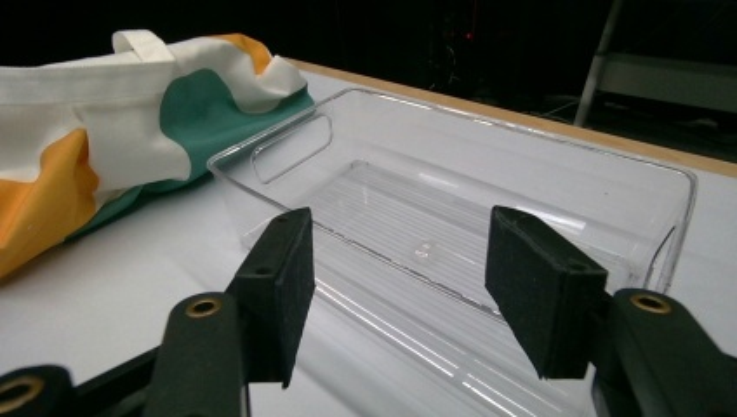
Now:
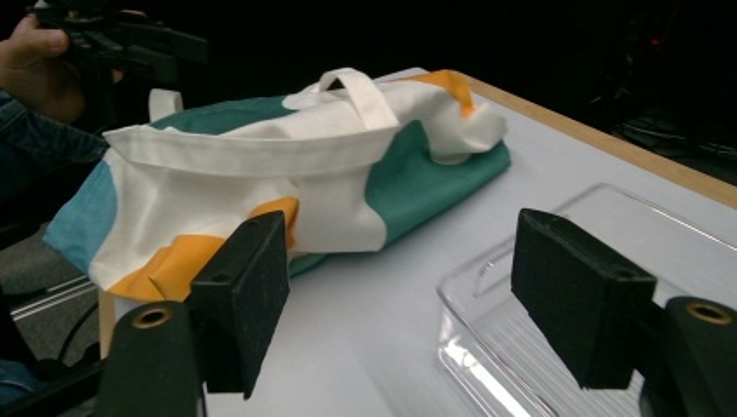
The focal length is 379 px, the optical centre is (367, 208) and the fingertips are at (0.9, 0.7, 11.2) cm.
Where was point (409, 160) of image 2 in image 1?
[212, 107]
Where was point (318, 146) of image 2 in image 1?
[90, 75]
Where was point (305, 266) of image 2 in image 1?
[124, 208]
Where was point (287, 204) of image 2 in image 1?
[76, 136]
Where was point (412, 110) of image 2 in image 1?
[198, 57]
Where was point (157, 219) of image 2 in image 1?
out of view
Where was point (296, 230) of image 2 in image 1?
[91, 162]
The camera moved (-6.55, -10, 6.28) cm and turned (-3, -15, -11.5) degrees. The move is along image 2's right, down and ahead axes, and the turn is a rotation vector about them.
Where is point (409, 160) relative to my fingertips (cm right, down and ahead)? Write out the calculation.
Same point in image 1: (212, 107)
Lens distortion: small
Without the rotation = (212, 107) rotated by (3, 15, 11.5) degrees = (340, 74)
Parallax in y = 74 - 160 = -86 px
Pixels from centre = 74 - 208 = -134 px
Depth = (focal length × move down - pixels from centre × move ahead) / parallax = (379 × (-10) - (-134) × 6.28) / (-86) = (-3790 - (-841.52)) / (-86) = -2948.48 / (-86) = 34.3 cm
Right of the camera = (x - centre x) × depth / focal length = (409 - 367) × 34.3 / 379 = 3.8 cm
Down from the camera = (y - centre y) × depth / focal length = (160 - 208) × 34.3 / 379 = -4.3 cm
Offset = (right, down, depth) - fingertips = (3.8, -4.3, 34.3) - (0.9, 0.7, 11.2) = (2.9, -5.0, 23.1) cm
Would the fingertips close on that exact spot? no
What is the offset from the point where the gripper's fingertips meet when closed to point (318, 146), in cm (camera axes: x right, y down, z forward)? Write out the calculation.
Same point in image 1: (90, 75)
Lens distortion: small
Without the rotation = (90, 75) rotated by (3, 15, 11.5) degrees = (244, 33)
Parallax in y = 33 - 146 = -113 px
Pixels from centre = 33 - 208 = -175 px
Depth = (focal length × move down - pixels from centre × move ahead) / parallax = (379 × (-10) - (-175) × 6.28) / (-113) = (-3790 - (-1099)) / (-113) = -2691 / (-113) = 23.8 cm
Right of the camera = (x - centre x) × depth / focal length = (318 - 367) × 23.8 / 379 = -3.1 cm
Down from the camera = (y - centre y) × depth / focal length = (146 - 208) × 23.8 / 379 = -3.9 cm
Offset = (right, down, depth) - fingertips = (-3.1, -3.9, 23.8) - (0.9, 0.7, 11.2) = (-4.0, -4.6, 12.6) cm
Would the fingertips close on that exact spot? no
